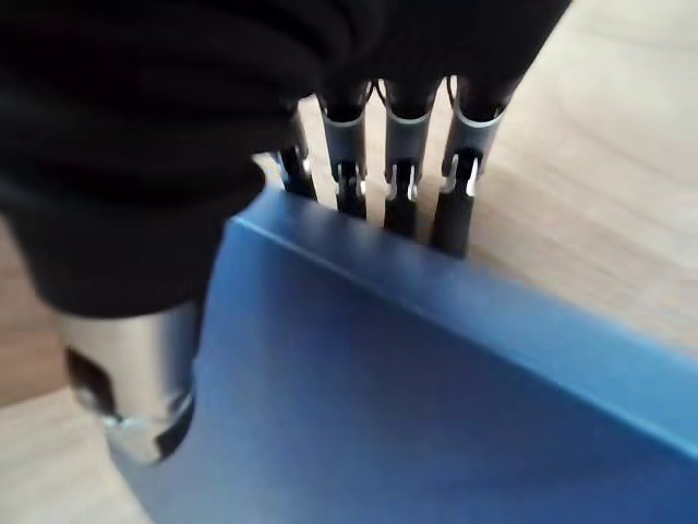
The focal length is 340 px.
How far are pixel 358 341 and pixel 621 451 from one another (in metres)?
0.068

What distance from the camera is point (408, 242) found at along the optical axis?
0.136m

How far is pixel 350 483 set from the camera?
12.7 centimetres

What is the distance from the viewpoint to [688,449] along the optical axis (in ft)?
0.239

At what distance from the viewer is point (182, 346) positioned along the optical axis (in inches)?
3.08

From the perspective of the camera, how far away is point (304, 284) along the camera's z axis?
10.9 centimetres

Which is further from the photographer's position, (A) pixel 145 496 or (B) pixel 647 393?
(A) pixel 145 496

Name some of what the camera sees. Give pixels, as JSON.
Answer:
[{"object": "blue folder", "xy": [436, 415]}]

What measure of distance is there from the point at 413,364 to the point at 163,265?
7.0 centimetres

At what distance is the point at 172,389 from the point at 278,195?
86 mm

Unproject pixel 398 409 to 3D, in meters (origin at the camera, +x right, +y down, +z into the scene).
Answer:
(0.020, 0.040, 0.104)

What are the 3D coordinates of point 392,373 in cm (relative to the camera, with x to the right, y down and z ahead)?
(1.8, 2.8, 10.3)

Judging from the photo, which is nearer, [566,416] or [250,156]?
[250,156]

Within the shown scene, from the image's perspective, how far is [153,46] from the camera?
0.142ft

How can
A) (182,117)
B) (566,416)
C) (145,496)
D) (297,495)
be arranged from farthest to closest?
(145,496) > (297,495) > (566,416) > (182,117)

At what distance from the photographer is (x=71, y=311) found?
0.062 m

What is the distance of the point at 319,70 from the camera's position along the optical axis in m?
0.061

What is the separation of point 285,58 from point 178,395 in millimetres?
76
